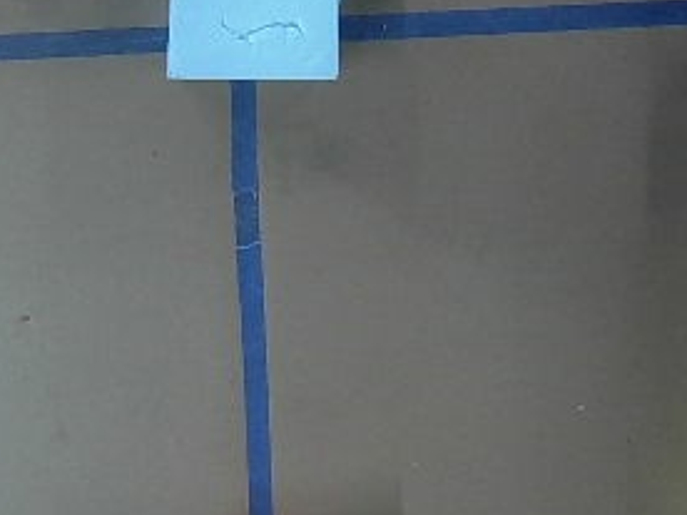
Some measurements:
Q: Between pixel [406, 48] and pixel [135, 478], what's the distance in m? Round it. Return JSON.
A: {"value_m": 0.21}
Q: depth of pixel [123, 128]
Give it in m. Round it. Return JSON.
A: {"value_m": 0.46}
Q: distance camera pixel [135, 478]
Give it in m. Round it. Return JSON.
A: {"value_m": 0.48}
Q: Camera-to-pixel [78, 16] range in m? Round it. Return JSON.
A: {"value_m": 0.45}
Q: Tell me how far into the scene pixel [406, 48] sits, measured from the camera. Give it in m. Round it. Return JSON.
A: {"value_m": 0.46}
Q: From the camera, how far is pixel [63, 143] in m? Round it. Return JSON.
A: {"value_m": 0.45}
Q: From where this photo was taken, how far away is pixel [471, 28] in m? Round it. Return JSON.
A: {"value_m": 0.46}
